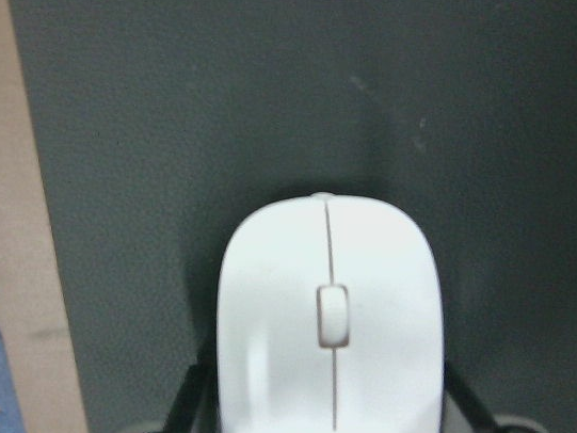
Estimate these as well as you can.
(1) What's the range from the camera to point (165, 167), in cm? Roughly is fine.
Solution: 13 cm.
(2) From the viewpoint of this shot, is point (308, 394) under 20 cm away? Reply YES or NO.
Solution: YES.
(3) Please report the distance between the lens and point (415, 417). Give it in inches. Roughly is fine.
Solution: 5 in.
